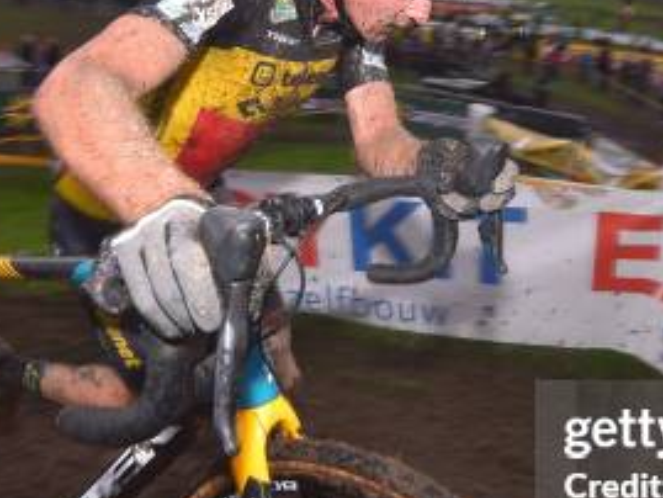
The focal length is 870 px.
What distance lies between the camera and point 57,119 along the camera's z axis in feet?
6.94

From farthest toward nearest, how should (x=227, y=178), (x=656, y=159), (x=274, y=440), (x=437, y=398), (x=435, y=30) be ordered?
1. (x=435, y=30)
2. (x=656, y=159)
3. (x=227, y=178)
4. (x=437, y=398)
5. (x=274, y=440)

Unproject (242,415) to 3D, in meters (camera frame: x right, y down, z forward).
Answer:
(-0.20, 0.37, 1.96)

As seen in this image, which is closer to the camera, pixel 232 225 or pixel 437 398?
pixel 232 225

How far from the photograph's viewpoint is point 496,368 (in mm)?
6913

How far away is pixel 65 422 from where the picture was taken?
2.30 meters

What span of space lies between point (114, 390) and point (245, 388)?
0.90 metres

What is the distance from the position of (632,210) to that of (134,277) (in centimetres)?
604

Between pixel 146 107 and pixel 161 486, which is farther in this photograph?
pixel 161 486

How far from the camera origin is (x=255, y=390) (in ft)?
6.46

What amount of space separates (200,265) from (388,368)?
206 inches

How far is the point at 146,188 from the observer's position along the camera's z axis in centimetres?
194

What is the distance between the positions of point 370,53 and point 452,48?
102 ft

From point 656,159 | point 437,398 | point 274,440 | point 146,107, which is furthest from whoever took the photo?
point 656,159

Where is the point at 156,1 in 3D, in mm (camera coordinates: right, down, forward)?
(-449, -641, 2344)

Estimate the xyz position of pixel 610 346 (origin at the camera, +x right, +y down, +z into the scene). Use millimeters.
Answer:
(2366, 826, 7233)

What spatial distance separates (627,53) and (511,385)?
25.1m

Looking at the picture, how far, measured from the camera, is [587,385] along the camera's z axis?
6647 mm

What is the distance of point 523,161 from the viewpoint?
14.8m

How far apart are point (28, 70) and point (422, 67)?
1276 cm

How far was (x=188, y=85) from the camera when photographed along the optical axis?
2.80 metres

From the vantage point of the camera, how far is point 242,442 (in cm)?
194

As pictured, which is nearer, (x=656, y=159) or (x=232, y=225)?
(x=232, y=225)
